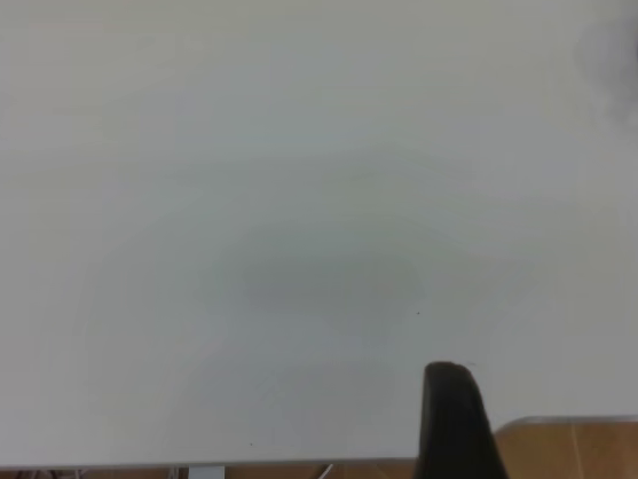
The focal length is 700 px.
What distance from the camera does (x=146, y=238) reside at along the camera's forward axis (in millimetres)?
522

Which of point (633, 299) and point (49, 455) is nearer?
point (49, 455)

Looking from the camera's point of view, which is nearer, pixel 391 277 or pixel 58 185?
pixel 391 277

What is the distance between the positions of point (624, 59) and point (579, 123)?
3.15 inches

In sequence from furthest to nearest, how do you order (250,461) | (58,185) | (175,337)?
(58,185)
(175,337)
(250,461)

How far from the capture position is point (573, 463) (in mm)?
1353

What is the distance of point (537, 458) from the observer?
135.7 cm

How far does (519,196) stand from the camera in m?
0.53

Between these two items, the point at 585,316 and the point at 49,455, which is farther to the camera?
the point at 585,316

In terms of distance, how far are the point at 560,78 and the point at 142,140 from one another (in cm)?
34.3

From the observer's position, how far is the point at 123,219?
529mm

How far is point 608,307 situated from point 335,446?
0.21 metres

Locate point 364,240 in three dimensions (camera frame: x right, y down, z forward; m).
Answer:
(0.034, 0.000, 0.519)

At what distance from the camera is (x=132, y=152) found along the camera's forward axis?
555 mm

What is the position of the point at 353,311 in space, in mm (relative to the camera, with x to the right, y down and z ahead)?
(24, 51, 495)

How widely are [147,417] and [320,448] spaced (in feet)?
0.38

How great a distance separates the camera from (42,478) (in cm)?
131.1

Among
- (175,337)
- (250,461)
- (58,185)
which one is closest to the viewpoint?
(250,461)

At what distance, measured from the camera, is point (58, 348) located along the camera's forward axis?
48.6 centimetres

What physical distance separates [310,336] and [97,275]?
0.526ft

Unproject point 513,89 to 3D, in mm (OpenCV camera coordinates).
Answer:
(159, -123, 577)

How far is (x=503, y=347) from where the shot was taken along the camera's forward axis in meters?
0.48

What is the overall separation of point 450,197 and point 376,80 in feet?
0.40
